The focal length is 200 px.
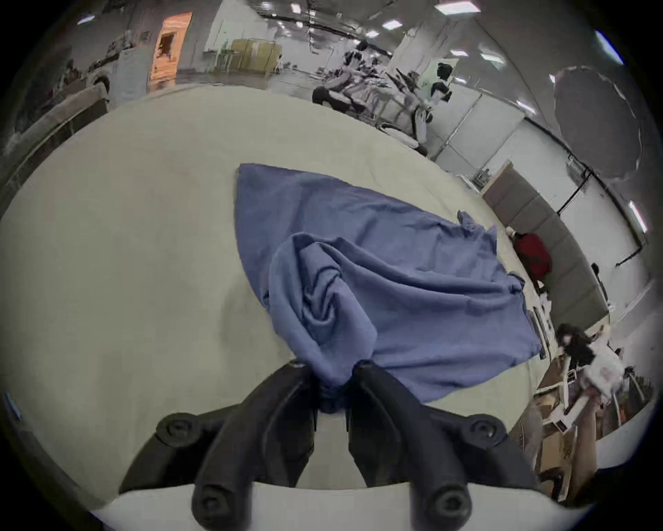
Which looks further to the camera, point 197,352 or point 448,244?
point 448,244

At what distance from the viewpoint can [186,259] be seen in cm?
12.8

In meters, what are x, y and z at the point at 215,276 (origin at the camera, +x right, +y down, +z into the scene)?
(-0.088, 0.008, 0.133)

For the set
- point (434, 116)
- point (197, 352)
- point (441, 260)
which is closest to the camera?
point (197, 352)

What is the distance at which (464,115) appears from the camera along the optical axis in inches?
83.26

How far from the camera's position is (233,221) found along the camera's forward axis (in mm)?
168

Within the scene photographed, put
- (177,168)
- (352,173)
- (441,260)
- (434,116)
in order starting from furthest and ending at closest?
(434,116) → (352,173) → (441,260) → (177,168)

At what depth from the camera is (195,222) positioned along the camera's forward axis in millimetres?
149

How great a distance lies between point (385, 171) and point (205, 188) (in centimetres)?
36.3

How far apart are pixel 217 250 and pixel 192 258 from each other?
22mm

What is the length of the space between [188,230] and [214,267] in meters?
0.048

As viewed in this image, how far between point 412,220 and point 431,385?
24.4cm

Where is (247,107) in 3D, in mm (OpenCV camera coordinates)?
(-228, -430, 386)

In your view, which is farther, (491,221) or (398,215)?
(491,221)

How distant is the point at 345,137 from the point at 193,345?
55.4 centimetres

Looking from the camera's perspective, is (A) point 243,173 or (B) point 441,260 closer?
(A) point 243,173

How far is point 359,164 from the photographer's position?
0.364m

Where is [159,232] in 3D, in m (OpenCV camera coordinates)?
(-0.152, -0.030, 0.128)

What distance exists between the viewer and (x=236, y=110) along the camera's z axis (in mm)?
349

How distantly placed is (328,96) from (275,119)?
10.726 feet

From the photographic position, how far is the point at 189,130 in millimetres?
236

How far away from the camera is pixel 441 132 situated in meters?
2.646

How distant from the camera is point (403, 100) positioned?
239.9cm
